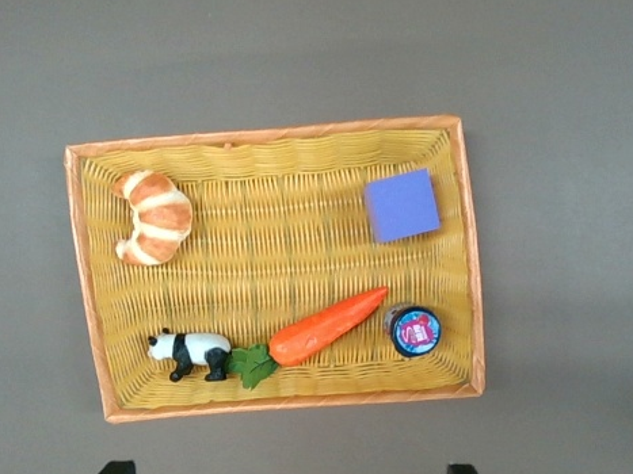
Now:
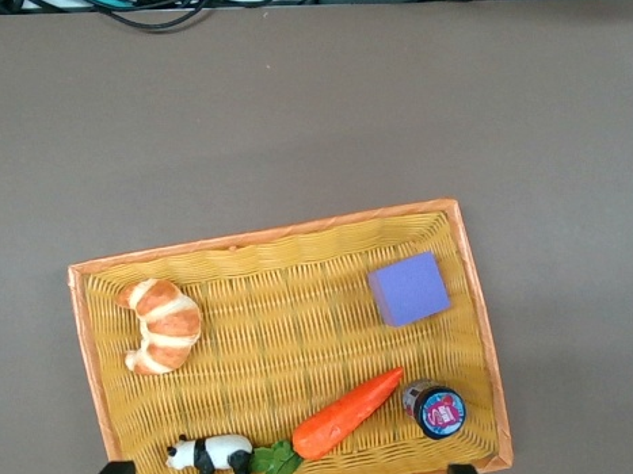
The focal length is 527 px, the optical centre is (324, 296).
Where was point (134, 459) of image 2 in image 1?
[116, 344]
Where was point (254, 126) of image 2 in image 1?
[265, 25]
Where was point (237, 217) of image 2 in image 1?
[239, 119]
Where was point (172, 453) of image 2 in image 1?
[153, 342]
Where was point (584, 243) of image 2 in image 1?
[594, 183]
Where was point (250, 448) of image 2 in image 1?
[227, 348]
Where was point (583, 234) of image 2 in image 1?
[594, 174]
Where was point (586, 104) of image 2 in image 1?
[619, 34]
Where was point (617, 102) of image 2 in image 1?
out of view
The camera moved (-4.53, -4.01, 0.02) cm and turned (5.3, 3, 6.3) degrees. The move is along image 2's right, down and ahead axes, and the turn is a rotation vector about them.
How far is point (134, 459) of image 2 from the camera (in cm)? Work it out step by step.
Same point in image 1: (116, 344)
Lens distortion: small
Corrected for the turn = (116, 344) rotated by (-5.3, -3, -6.3) degrees = (90, 420)
Disparity in x = 90 - 134 = -44 px
Pixels from centre = 90 - 324 = -234 px
Depth = (focal length * move right - pixels from centre * move ahead) / disparity = (527 * (-4.53) - (-234) * 0.02) / (-44) = (-2387.31 - (-4.68)) / (-44) = -2382.63 / (-44) = 54.2 cm
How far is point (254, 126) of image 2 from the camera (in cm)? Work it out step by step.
Same point in image 1: (265, 25)
Lens distortion: small
Corrected for the turn = (265, 25) rotated by (-5.3, -3, -6.3) degrees = (214, 91)
Disparity in x = 214 - 254 = -40 px
Pixels from centre = 214 - 324 = -110 px
Depth = (focal length * move right - pixels from centre * move ahead) / disparity = (527 * (-4.53) - (-110) * 0.02) / (-40) = (-2387.31 - (-2.2)) / (-40) = -2385.11 / (-40) = 59.6 cm
